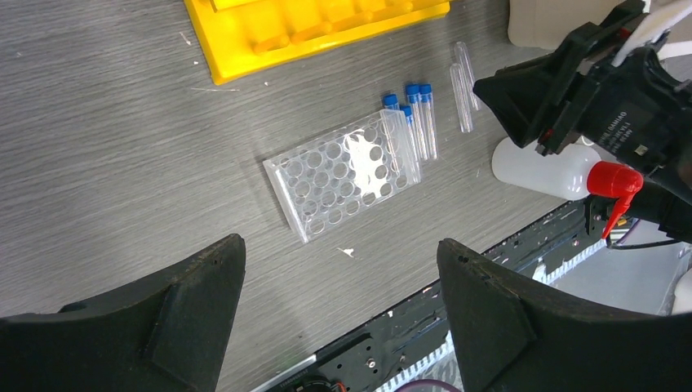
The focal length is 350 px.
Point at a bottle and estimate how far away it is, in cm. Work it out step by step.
Location: (570, 175)
Opposite edges: (503, 139), (627, 209)
Span in the image = √((627 - 503)² + (209 - 139)²) = 142 px
Physical span ≈ 14.6 cm
Distance from the camera = focal length × physical span / span in the image = 350 × 14.6 / 142 = 36.0 cm
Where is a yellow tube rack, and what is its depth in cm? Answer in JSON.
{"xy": [255, 33], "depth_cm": 26.9}
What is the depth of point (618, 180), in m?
0.327
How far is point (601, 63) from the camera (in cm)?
21.7
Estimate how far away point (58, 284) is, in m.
0.267
